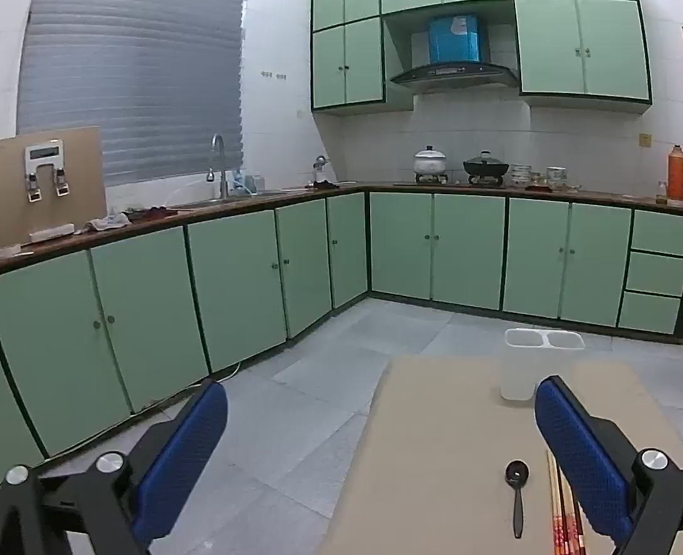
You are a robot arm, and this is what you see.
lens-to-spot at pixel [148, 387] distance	142 centimeters.
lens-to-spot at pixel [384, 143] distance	294 centimeters.
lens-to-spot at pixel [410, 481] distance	50 centimeters.
